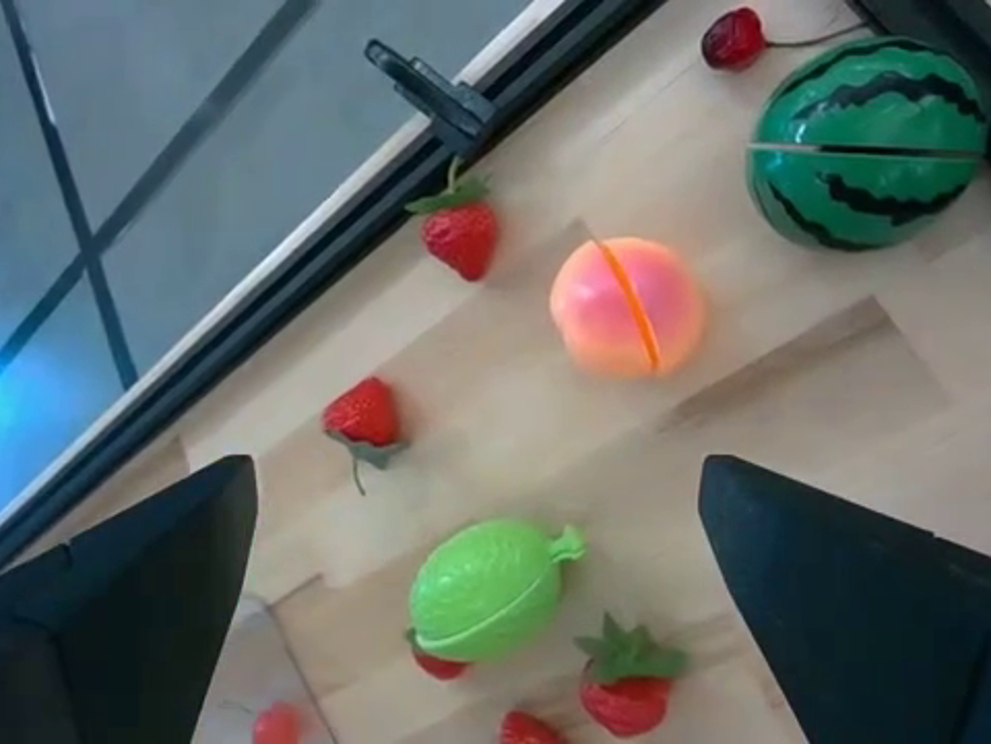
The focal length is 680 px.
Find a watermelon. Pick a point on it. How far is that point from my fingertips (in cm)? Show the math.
Where the fingertips would meet: at (500, 486), depth: about 10.9 cm
Watermelon: at (866, 135), depth: about 18.1 cm
Forward = object depth - fingertip depth = 18.1 - 10.9 = 7.2 cm
Right of the fingertips: about 10.6 cm
Down from the fingertips: about -8.2 cm
Straight-line distance = sqrt(forward^2 + right^2 + down^2) = sqrt(7.2^2 + 10.6^2 + (-8.2)^2) = 15.2 cm
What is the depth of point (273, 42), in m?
1.613
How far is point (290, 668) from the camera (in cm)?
36.4
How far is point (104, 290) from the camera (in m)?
1.960
